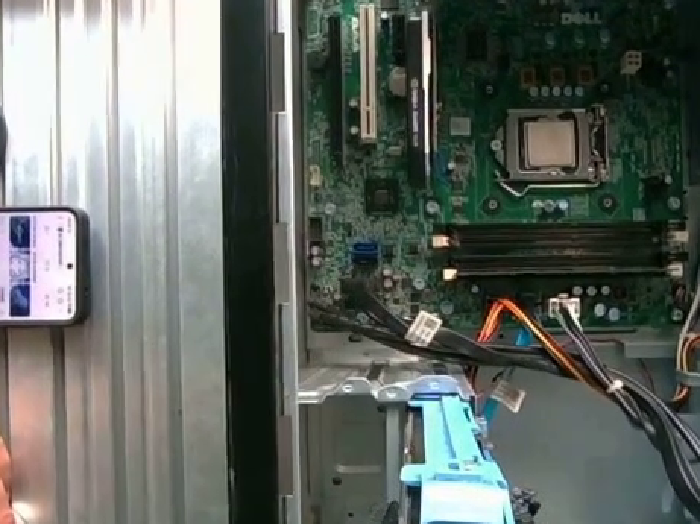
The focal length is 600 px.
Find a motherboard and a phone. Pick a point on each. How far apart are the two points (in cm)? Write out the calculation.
Motherboard: pixel (494, 155), depth: about 38.8 cm
Phone: pixel (8, 266), depth: about 39.3 cm
Offset across the image: about 32.8 cm
Depth offset = 39.3 - 38.8 = 0.5 cm
Straight-line distance = sqrt(offset across the image^2 + depth offset^2) = sqrt(32.8^2 + 0.5^2) = 32.8 cm
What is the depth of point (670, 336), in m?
0.398
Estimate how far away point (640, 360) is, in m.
0.400
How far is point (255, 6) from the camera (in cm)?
23.2
